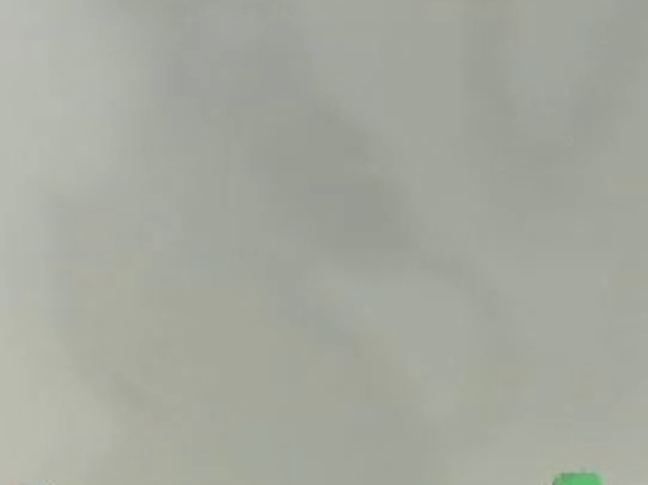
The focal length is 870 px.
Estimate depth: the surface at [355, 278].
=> 390 mm
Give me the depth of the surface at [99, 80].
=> 414 mm
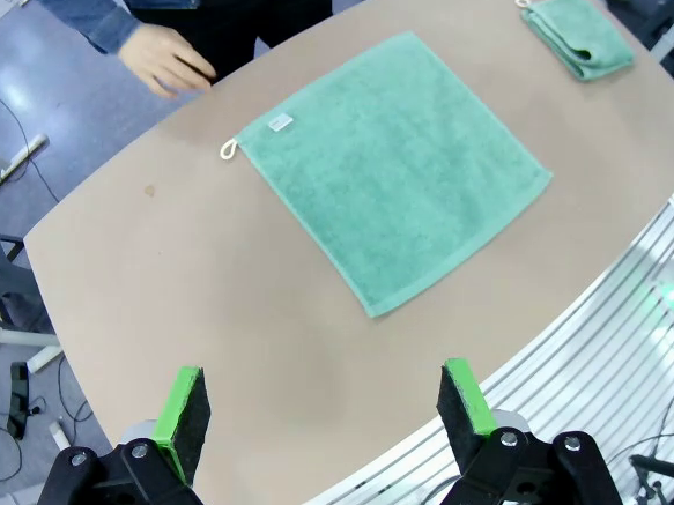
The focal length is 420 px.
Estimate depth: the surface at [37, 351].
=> 1418 mm
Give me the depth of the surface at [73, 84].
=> 1729 mm
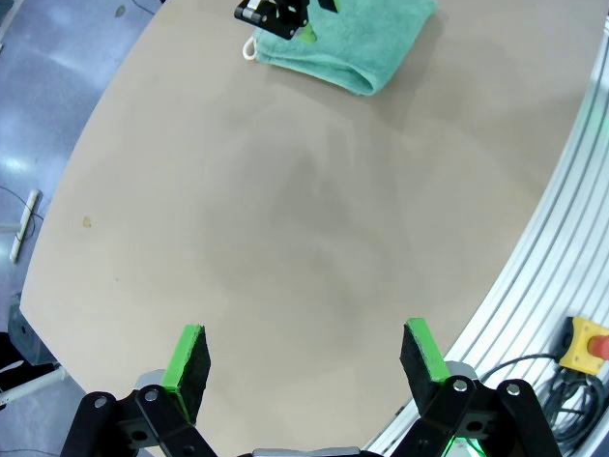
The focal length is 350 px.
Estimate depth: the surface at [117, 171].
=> 449 mm
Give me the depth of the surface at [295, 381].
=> 393 mm
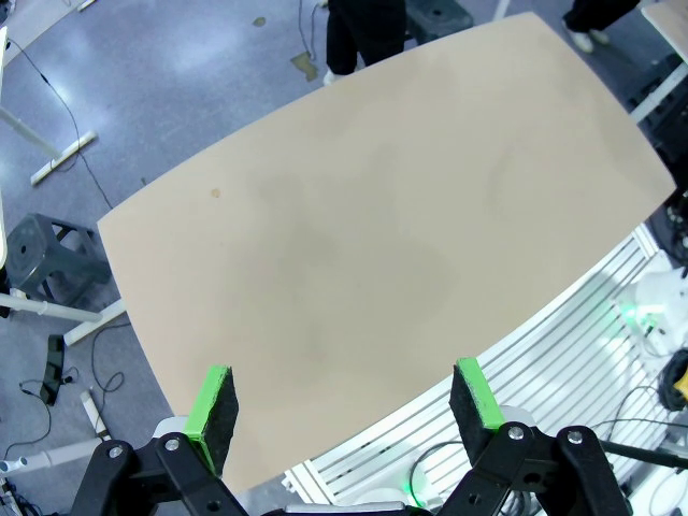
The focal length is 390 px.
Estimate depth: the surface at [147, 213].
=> 699 mm
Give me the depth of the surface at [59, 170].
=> 1711 mm
